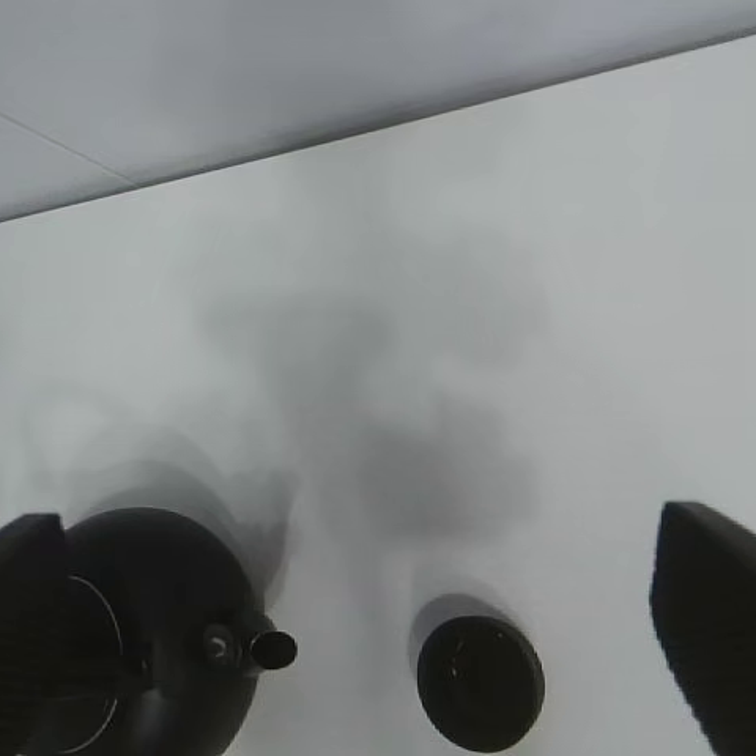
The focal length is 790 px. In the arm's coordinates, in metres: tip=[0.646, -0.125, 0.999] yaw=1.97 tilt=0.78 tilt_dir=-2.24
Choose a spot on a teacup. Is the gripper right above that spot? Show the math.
Teacup: at (479, 682)
Where the gripper would land: (576, 579)
Gap right in the image ≈ -0.040 m
Gap up in the image ≈ -0.042 m
Image right, in the arm's axes = (cos(yaw), sin(yaw)) = (cos(1.97), sin(1.97)) = (-0.389, 0.921)
Image up, in the arm's axes = (-sin(yaw), cos(yaw)) = (-0.921, -0.389)
Move = gap right × image right + gap up × image up = -0.040 × (-0.389, 0.921) + (-0.042) × (-0.921, -0.389) = (0.054, -0.021) m
New position = tip + move = (0.646, -0.125) + (0.054, -0.021) = (0.700, -0.146) m
Length of the move = √(0.054² + (-0.021)²) = 0.058 m
Lined up (within 0.02 m)? 0.058 ≥ 0.02, so no
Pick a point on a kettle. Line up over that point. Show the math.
Kettle: at (161, 632)
Where the gripper would land: (576, 579)
Gap right in the image ≈ -0.155 m
Gap up in the image ≈ -0.021 m
Image right, in the arm's axes = (cos(yaw), sin(yaw)) = (cos(1.97), sin(1.97)) = (-0.389, 0.921)
Image up, in the arm's axes = (-sin(yaw), cos(yaw)) = (-0.921, -0.389)
Move = gap right × image right + gap up × image up = -0.155 × (-0.389, 0.921) + (-0.021) × (-0.921, -0.389) = (0.080, -0.135) m
New position = tip + move = (0.646, -0.125) + (0.080, -0.135) = (0.726, -0.260) m
Length of the move = √(0.080² + (-0.135)²) = 0.157 m
Already lined up (within 0.02 m)? 0.157 ≥ 0.02, so no
